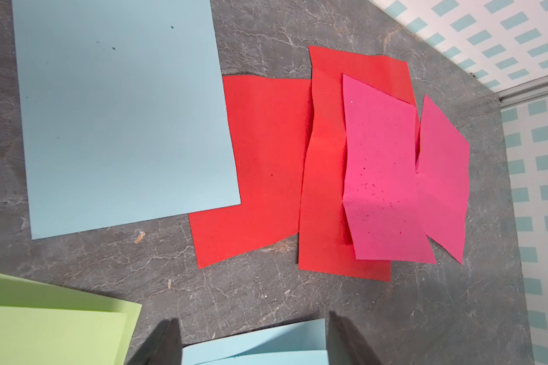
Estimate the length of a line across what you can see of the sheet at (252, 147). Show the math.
Real size ≈ 16.1 cm
Opposite edges: (239, 254), (261, 77)
Apparent size = √((261 - 239)² + (254 - 77)²) = 178 px
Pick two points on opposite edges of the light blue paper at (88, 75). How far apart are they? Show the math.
Real size ≈ 14.9 cm
Opposite edges: (18, 81), (219, 64)
Apparent size = √((219 - 18)² + (81 - 64)²) = 202 px
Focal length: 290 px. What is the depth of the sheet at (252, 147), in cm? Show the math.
Depth = focal length · real size / apparent size = 290 · 16.1 / 178 = 26.2 cm
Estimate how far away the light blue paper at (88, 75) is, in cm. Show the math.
Depth = focal length · real size / apparent size = 290 · 14.9 / 202 = 21.4 cm
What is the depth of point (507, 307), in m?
0.50
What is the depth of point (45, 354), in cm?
16.3
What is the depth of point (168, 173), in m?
0.23
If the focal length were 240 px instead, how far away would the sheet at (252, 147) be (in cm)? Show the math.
Depth = focal length · real size / apparent size = 240 · 16.1 / 178 = 21.7 cm
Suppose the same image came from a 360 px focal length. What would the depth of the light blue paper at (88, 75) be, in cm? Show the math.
Depth = focal length · real size / apparent size = 360 · 14.9 / 202 = 26.6 cm
